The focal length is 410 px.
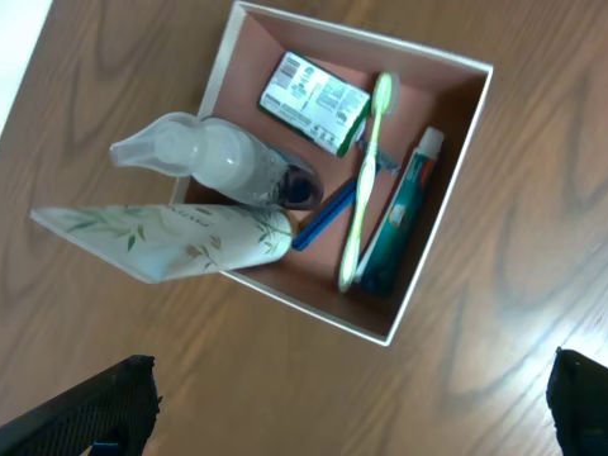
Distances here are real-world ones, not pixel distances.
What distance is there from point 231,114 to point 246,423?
0.290m

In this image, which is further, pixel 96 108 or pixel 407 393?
pixel 96 108

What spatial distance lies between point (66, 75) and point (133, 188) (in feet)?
0.508

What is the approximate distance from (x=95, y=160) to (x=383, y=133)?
315 millimetres

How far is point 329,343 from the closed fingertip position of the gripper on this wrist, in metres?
0.289

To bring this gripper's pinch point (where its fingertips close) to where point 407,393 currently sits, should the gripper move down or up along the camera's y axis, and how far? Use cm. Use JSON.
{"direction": "down", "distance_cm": 11.0}

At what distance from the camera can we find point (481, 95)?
0.243m

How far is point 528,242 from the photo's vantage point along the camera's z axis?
314mm

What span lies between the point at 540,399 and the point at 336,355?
0.173 metres

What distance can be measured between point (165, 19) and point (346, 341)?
14.51 inches

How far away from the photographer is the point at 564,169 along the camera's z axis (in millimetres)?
303

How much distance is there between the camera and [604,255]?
0.294 metres

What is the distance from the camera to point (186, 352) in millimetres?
429

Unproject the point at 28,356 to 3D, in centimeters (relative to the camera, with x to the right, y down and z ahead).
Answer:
(-31.7, 14.9, 50.5)

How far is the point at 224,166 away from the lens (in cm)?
26.3

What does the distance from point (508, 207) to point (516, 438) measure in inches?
7.49

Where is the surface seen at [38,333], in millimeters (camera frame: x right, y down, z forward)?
(-302, 121, 499)

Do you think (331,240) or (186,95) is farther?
(186,95)

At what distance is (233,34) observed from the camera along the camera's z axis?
0.311 meters

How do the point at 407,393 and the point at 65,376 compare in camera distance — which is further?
the point at 65,376

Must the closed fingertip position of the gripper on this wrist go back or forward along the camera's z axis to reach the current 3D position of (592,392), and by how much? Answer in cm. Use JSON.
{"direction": "back", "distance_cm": 2.2}

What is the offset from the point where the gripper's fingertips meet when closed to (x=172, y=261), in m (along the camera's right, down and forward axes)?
(-0.071, -0.018, 0.110)

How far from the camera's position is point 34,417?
72 mm

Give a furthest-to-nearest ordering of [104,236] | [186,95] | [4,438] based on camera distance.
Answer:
[186,95], [104,236], [4,438]

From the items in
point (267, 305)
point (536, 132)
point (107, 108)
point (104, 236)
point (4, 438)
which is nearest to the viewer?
point (4, 438)

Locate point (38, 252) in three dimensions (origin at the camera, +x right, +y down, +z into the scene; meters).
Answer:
(-0.301, 0.028, 0.498)

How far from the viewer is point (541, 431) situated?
31.1 cm
